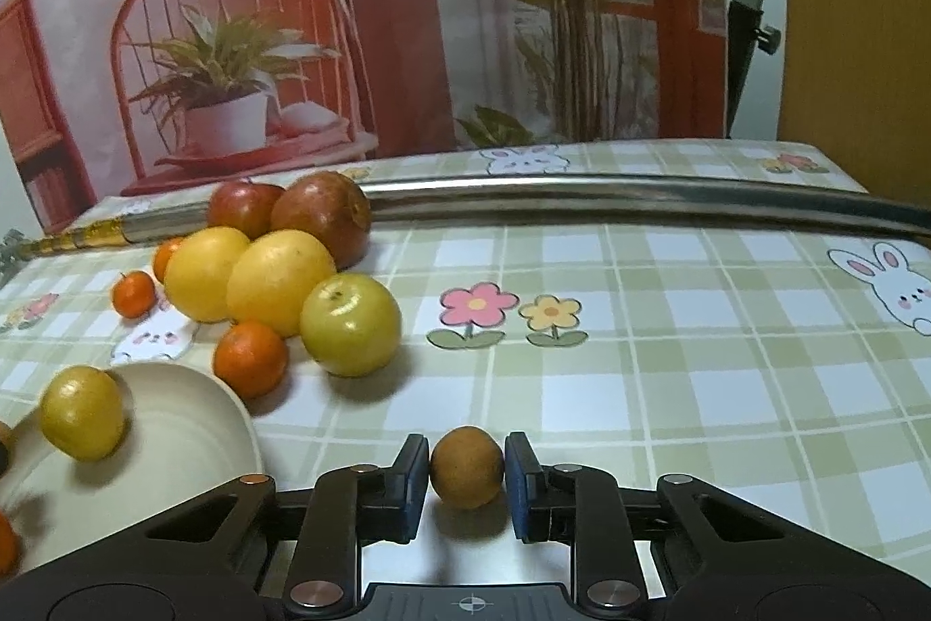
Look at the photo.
Question: Suppose the yellow-green fruit @ (198,271) gets towed away from the green-yellow round fruit @ (352,323). Which side of the yellow-green fruit @ (198,271) is at the back, right or left?
Answer: right

Question: Turning the image 90 degrees counterclockwise, in which half would the orange @ (251,354) land, bottom or top?
Answer: bottom

